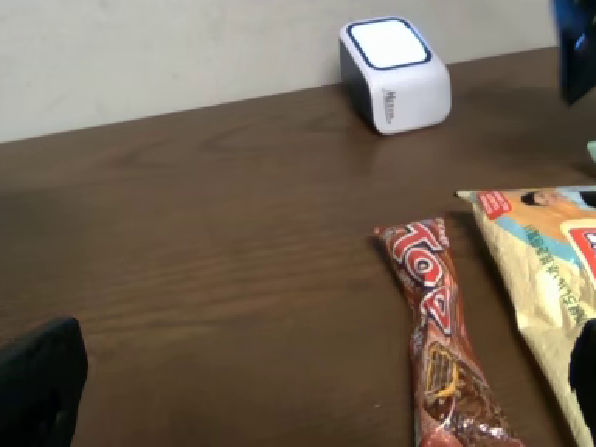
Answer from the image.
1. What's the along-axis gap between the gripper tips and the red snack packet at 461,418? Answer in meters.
0.088 m
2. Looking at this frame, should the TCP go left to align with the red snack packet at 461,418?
no
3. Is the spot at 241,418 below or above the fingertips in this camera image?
below
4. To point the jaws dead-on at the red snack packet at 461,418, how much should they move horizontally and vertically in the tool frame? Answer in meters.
0.064 m to the right and 0.136 m down
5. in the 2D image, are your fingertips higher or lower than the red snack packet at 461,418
higher
